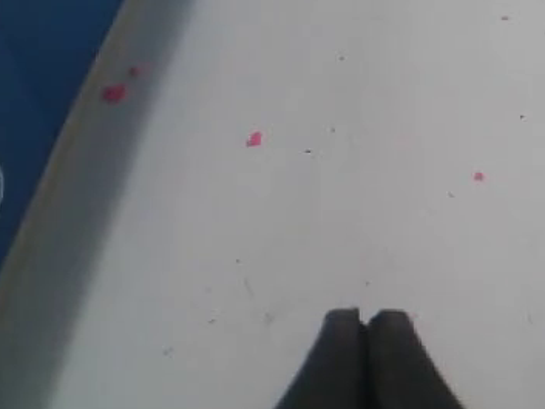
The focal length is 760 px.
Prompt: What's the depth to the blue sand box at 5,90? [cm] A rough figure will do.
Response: 29

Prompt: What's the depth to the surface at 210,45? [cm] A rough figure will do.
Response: 38

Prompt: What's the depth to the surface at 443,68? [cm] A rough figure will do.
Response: 34

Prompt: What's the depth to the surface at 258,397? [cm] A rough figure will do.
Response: 25

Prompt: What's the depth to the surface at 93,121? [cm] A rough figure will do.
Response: 36

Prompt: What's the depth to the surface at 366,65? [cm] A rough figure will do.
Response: 35

